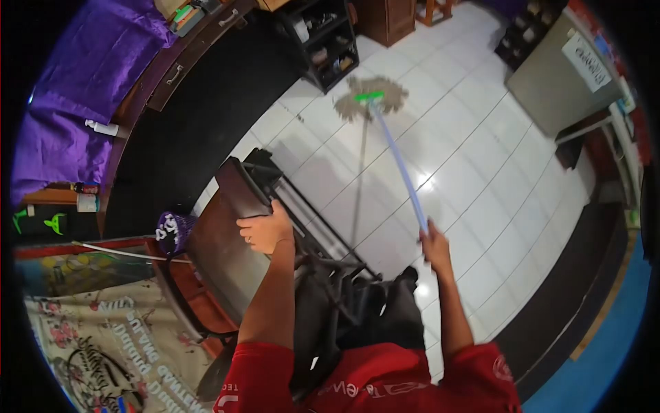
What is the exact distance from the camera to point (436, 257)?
0.396 meters

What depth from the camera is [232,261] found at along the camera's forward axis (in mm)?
697

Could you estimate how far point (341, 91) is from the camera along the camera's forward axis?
4.133ft

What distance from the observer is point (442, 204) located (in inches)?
42.03

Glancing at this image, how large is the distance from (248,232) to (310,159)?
937mm

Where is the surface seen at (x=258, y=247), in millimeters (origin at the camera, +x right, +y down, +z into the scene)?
(-169, 78, 447)

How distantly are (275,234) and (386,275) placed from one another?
968 millimetres

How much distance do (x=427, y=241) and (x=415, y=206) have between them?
138mm

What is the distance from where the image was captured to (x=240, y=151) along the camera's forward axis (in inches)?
55.64

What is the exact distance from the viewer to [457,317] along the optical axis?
327 millimetres

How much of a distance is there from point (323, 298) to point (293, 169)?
98.9 centimetres

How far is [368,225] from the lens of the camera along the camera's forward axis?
48.81 inches

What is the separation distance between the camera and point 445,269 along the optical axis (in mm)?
375

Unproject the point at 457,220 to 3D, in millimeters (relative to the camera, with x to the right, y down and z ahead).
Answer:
(707, 51, 1070)

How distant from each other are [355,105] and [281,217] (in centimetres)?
107.1

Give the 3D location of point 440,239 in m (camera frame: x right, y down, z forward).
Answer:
(0.234, 0.062, 0.425)

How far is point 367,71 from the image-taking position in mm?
1214
